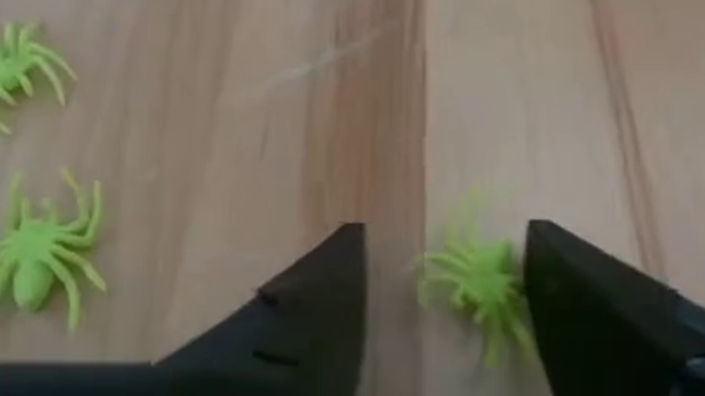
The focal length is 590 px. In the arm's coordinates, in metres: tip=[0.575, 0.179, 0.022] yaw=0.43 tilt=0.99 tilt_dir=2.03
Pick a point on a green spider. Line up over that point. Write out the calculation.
Green spider: at (475, 283)
Spot straight below the gripper: (438, 250)
Error right in the image ≈ 0.006 m
Error up in the image ≈ -0.006 m
Image right, in the arm's axes = (cos(yaw), sin(yaw)) = (cos(0.43), sin(0.43)) = (0.909, 0.417)
Image up, in the arm's axes = (-sin(yaw), cos(yaw)) = (-0.417, 0.909)
Move = error right × image right + error up × image up = 0.006 × (0.909, 0.417) + (-0.006) × (-0.417, 0.909) = (0.008, -0.003) m
New position = tip + move = (0.575, 0.179) + (0.008, -0.003) = (0.583, 0.176) m
Distance to move = √(0.008² + (-0.003)²) = 0.009 m
Lined up before moving (within 0.02 m)? 0.009 < 0.02, so yes
